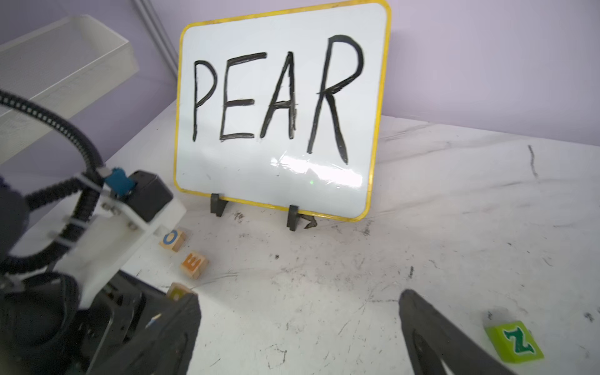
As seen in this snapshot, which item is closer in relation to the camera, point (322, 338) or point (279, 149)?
point (322, 338)

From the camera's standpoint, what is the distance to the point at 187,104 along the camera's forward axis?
1.241 ft

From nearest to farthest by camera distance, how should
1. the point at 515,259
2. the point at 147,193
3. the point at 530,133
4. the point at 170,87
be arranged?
the point at 147,193 < the point at 515,259 < the point at 530,133 < the point at 170,87

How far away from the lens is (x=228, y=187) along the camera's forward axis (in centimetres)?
35.6

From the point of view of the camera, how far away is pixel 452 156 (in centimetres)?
37.1

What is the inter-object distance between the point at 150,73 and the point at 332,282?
0.700 meters

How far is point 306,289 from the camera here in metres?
0.282

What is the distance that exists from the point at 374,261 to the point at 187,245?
0.293 m

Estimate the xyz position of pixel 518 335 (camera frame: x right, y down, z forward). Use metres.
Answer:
(0.223, 0.143, 0.211)

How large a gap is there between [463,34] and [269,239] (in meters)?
0.436

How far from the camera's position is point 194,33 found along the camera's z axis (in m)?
0.367

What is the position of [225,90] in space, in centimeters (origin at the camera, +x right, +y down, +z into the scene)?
(-11.9, -14.5, 35.2)

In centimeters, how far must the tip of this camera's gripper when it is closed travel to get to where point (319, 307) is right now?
20.0

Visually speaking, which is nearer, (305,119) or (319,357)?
(319,357)

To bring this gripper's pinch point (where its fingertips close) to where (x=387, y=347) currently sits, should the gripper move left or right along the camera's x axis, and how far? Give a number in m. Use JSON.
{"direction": "right", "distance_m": 0.102}

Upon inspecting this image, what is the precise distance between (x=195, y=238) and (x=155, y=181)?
210mm

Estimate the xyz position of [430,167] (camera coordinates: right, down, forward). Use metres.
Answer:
(0.233, -0.026, 0.364)

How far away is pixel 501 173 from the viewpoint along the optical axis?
13.26 inches

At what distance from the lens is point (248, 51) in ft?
1.101

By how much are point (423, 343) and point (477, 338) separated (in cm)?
23.5

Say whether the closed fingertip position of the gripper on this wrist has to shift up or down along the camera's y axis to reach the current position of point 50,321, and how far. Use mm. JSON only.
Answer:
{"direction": "down", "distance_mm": 26}

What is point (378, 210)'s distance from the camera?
13.12 inches

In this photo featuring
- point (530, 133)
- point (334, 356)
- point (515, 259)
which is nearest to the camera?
point (334, 356)

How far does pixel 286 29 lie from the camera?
314 mm

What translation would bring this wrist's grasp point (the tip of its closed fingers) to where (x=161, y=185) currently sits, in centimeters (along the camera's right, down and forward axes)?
(-11.2, -4.9, 8.0)

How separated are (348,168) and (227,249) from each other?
21.8 centimetres

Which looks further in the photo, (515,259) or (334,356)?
(515,259)
